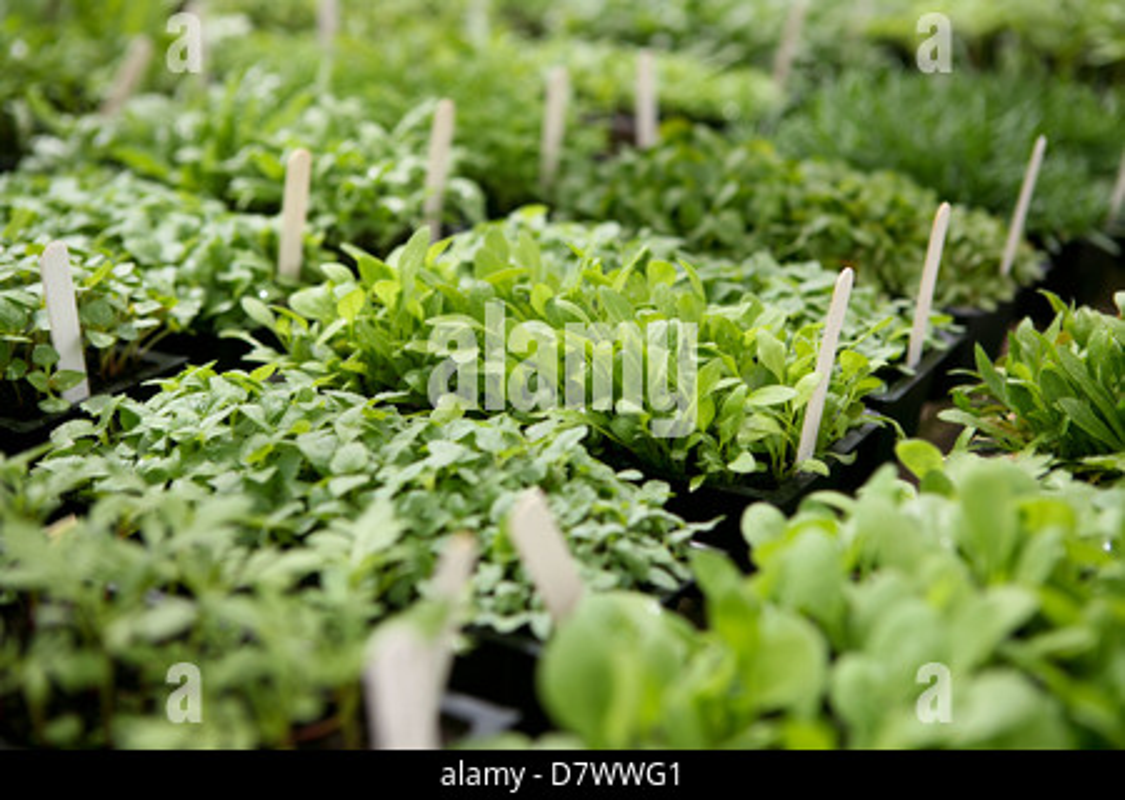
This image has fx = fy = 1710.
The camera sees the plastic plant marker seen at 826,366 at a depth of 84.2 centimeters.
